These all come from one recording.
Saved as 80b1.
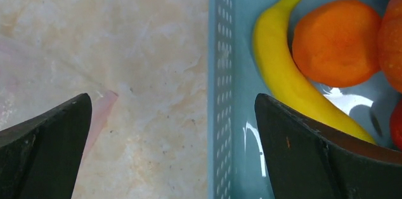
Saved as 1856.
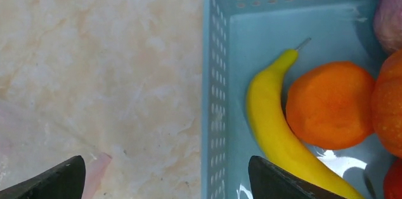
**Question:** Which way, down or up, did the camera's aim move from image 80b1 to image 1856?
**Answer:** Up

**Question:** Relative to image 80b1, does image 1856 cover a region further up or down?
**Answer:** Up

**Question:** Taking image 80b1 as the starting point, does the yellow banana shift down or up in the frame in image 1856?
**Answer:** Down

